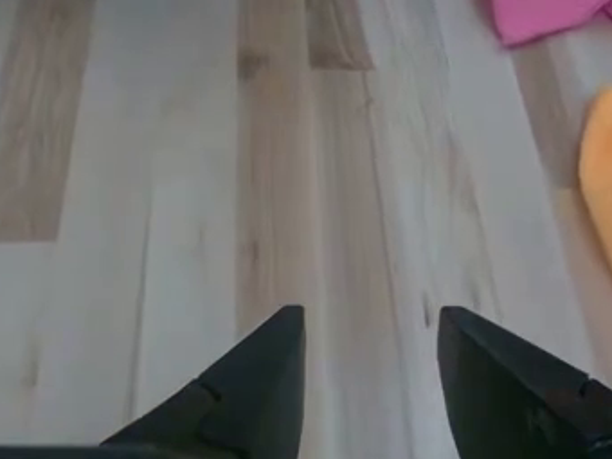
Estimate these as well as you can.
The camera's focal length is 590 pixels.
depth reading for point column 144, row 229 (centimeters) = 29.6
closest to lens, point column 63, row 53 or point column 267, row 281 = point column 267, row 281
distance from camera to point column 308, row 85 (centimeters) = 34.8
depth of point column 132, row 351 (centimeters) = 26.7
